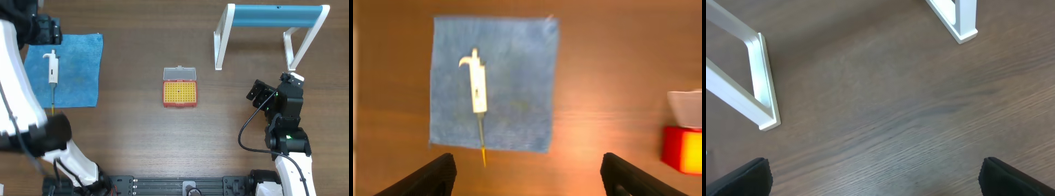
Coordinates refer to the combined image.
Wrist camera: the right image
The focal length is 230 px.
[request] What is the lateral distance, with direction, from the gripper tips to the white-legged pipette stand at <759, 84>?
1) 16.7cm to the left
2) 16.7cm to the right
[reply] 1) 16.7cm to the left
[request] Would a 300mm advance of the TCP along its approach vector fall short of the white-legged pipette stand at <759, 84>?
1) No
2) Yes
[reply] 1) No
